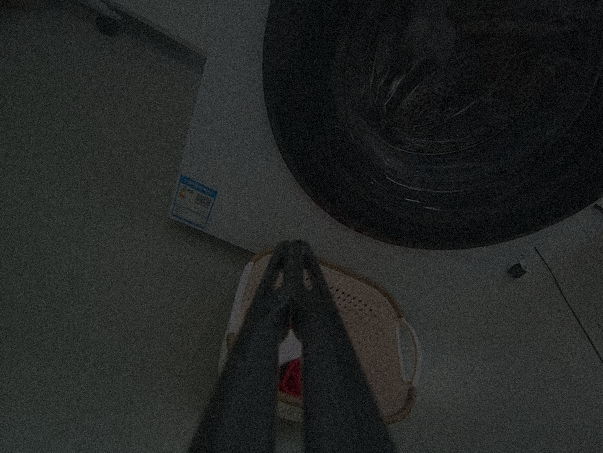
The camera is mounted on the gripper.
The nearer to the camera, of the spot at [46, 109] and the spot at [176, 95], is the spot at [46, 109].
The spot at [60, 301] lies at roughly 0.437 m from the camera.
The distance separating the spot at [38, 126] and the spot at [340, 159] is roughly 0.657 m.
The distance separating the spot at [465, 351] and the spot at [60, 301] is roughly 0.909 m.
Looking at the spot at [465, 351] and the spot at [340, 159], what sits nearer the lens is the spot at [340, 159].
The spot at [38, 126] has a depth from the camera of 0.630 m.
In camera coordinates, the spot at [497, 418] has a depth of 0.708 m.
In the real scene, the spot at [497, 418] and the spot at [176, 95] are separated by 1.253 m, point to point.
